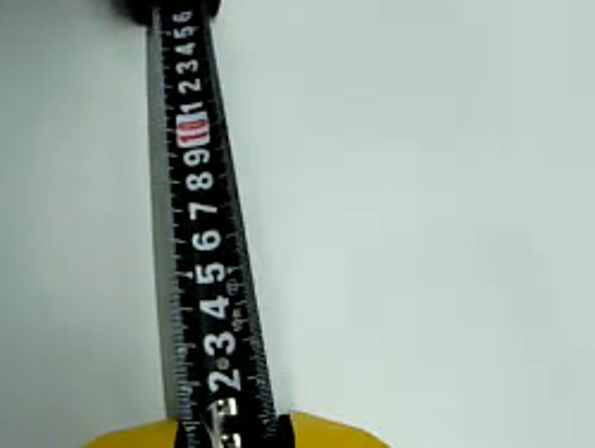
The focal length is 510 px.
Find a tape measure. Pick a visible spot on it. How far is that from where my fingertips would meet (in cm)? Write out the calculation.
Where the fingertips would meet: pixel (250, 400), depth: about 12.5 cm
Tape measure: pixel (224, 408), depth: about 11.5 cm
Ahead = object depth - fingertip depth = 11.5 - 12.5 = -1.0 cm
Right of the fingertips: about -0.7 cm
Down from the fingertips: about -0.3 cm
Straight-line distance = sqrt(ahead^2 + right^2 + down^2) = sqrt((-1.0)^2 + (-0.7)^2 + (-0.3)^2) = 1.3 cm
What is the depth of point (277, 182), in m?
0.16
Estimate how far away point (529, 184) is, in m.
0.16
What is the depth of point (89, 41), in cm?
19.5
